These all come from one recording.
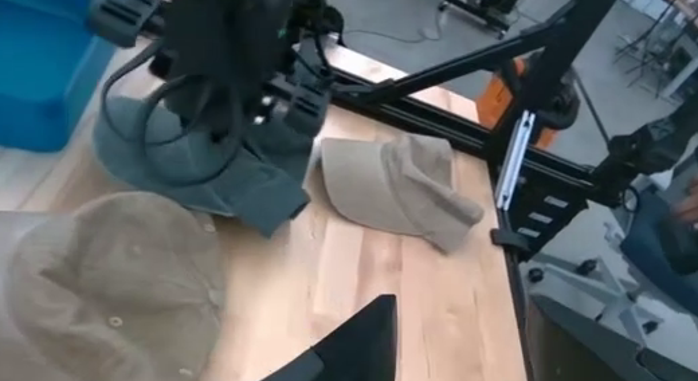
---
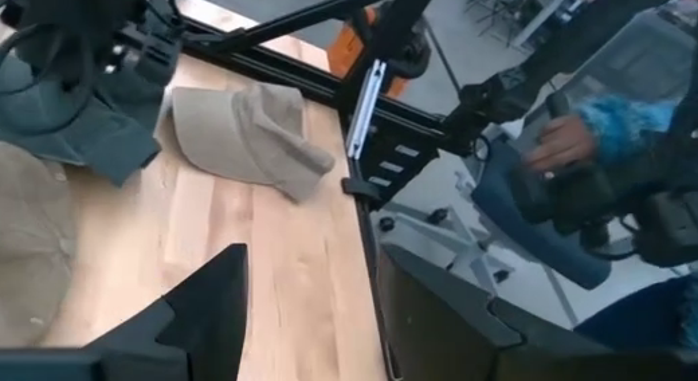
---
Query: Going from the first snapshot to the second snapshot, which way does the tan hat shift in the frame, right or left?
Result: left
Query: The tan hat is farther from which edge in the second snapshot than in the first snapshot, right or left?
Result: right
